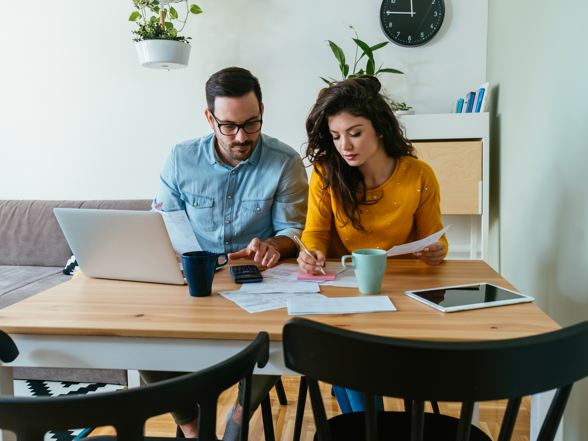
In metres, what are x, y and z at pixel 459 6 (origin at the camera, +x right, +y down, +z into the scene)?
(1.00, -1.29, 2.74)

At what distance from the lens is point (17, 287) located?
7.22 ft

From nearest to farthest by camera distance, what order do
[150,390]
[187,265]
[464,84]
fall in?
[150,390] → [187,265] → [464,84]

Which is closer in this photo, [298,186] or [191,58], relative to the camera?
[298,186]

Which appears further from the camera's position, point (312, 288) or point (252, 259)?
point (252, 259)

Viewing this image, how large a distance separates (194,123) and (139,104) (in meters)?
0.40

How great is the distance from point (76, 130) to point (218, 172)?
1854 millimetres

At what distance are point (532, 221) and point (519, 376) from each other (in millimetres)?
1571

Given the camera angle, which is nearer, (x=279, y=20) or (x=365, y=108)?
(x=365, y=108)

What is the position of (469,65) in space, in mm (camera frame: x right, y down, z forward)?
(1069, -939, 2768)

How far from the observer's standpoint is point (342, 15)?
2.83 meters

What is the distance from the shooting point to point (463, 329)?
0.80 metres

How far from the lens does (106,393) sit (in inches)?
18.6

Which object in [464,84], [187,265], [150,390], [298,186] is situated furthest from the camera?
[464,84]

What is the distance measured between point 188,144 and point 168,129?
4.45ft

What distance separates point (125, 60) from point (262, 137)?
1.73m

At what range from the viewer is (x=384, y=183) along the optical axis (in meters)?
1.54

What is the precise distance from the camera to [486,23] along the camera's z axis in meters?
2.72

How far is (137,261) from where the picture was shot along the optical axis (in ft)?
3.69

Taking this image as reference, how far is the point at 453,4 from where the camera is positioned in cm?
274

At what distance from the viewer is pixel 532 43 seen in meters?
1.88

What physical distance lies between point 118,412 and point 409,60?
2.76 metres

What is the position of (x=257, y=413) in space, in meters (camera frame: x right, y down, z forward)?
(-0.15, 0.77, 1.81)
